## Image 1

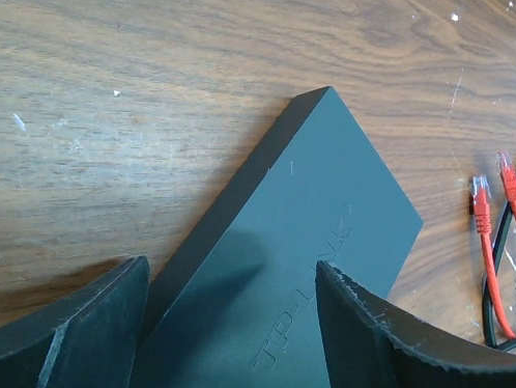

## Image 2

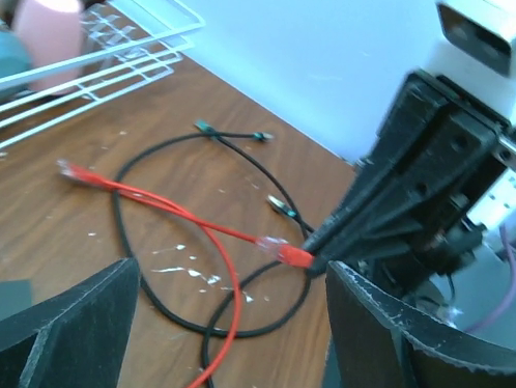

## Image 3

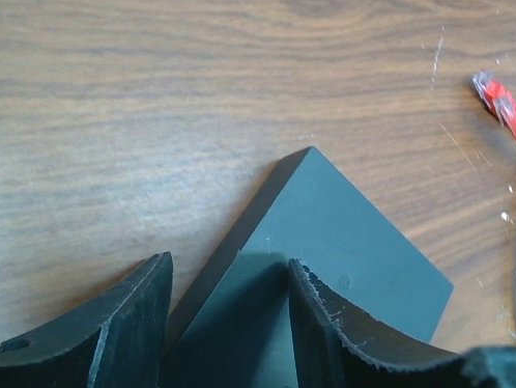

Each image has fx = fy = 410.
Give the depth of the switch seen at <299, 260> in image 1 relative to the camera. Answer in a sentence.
From where the picture was taken, the switch seen at <299, 260> in image 1 is about 17.1 centimetres away.
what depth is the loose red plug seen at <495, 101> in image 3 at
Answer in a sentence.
The loose red plug seen at <495, 101> in image 3 has a depth from the camera of 25.8 centimetres.
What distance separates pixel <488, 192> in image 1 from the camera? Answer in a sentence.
Pixel <488, 192> in image 1 is at a depth of 30.6 centimetres.
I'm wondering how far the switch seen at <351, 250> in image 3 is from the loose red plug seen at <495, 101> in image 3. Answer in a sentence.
The loose red plug seen at <495, 101> in image 3 and the switch seen at <351, 250> in image 3 are 16.8 centimetres apart.
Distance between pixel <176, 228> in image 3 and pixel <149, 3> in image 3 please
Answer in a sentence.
The direct distance between pixel <176, 228> in image 3 and pixel <149, 3> in image 3 works out to 9.4 centimetres.
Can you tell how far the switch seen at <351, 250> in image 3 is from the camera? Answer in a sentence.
Measured from the camera, the switch seen at <351, 250> in image 3 is 16.4 centimetres away.
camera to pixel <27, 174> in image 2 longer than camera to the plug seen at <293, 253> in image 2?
Yes
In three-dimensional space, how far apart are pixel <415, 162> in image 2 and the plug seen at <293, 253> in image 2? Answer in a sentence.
The vector from pixel <415, 162> in image 2 to the plug seen at <293, 253> in image 2 has a length of 8.4 centimetres.
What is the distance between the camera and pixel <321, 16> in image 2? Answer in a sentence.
The range from the camera to pixel <321, 16> in image 2 is 71.7 centimetres.
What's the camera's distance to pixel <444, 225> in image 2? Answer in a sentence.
Judging by eye, pixel <444, 225> in image 2 is 25.2 centimetres from the camera.
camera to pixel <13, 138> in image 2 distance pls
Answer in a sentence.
Pixel <13, 138> in image 2 sits 44.3 centimetres from the camera.
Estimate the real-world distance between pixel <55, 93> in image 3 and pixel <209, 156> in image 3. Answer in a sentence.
Pixel <55, 93> in image 3 and pixel <209, 156> in image 3 are 6.3 centimetres apart.
